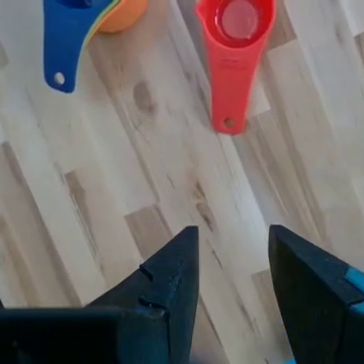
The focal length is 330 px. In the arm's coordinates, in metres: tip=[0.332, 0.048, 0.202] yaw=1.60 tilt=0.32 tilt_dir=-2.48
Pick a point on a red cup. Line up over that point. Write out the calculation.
Red cup: at (233, 45)
Spot straight below the gripper: (261, 181)
Offset right in the picture: about -0.025 m
Offset up in the picture: about 0.119 m
Picture right, in the arm's axes = (cos(yaw), sin(yaw)) = (cos(1.60), sin(1.60)) = (-0.029, 1.000)
Picture up, in the arm's axes = (-sin(yaw), cos(yaw)) = (-1.000, -0.029)
Move = offset right * picture right + offset up * picture up = -0.025 * (-0.029, 1.000) + 0.119 * (-1.000, -0.029) = (-0.118, -0.028) m
Goal = tip + move = (0.332, 0.048) + (-0.118, -0.028) = (0.214, 0.020) m
Length of the move = sqrt((-0.118)^2 + (-0.028)^2) = 0.121 m
Already lined up (within 0.02 m)? 0.121 >= 0.02, so no
